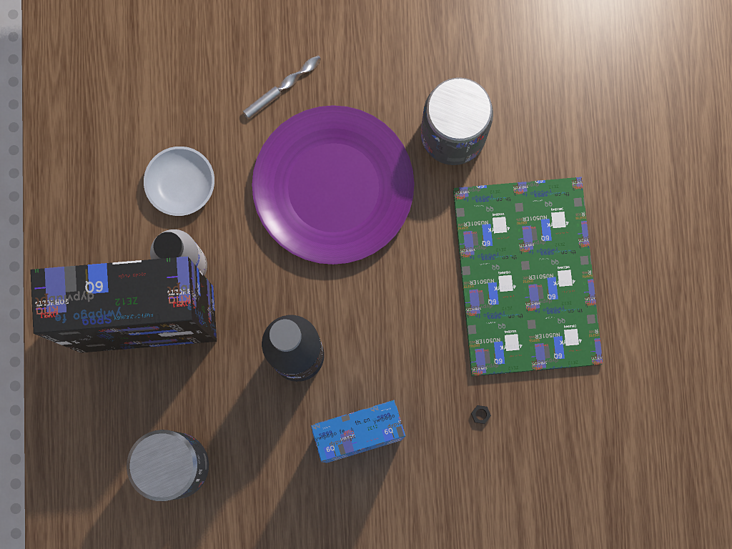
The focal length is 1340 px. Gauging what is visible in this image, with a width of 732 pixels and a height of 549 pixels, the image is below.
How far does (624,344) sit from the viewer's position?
5.005 feet

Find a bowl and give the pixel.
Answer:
(179, 181)

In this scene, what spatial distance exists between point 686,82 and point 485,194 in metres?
0.275

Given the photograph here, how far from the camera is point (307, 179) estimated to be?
5.087ft

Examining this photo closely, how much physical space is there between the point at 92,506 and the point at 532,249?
0.573 m

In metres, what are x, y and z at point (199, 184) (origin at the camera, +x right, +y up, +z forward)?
(-0.193, 0.104, 1.550)

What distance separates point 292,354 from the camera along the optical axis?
4.409 feet

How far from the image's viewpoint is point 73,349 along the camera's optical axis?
1482mm

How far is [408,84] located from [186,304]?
42.3 cm

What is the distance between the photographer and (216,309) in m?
1.533

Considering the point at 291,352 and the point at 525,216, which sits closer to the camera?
the point at 291,352

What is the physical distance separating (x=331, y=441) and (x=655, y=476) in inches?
15.76

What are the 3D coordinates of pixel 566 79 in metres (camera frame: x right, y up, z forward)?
(0.234, 0.228, 1.571)

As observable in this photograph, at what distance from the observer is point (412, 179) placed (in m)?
1.531

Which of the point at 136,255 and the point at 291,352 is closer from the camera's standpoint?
the point at 291,352

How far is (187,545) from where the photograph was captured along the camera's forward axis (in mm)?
1495

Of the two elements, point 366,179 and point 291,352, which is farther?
point 366,179

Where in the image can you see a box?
(124, 304)

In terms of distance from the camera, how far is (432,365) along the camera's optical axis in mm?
1523
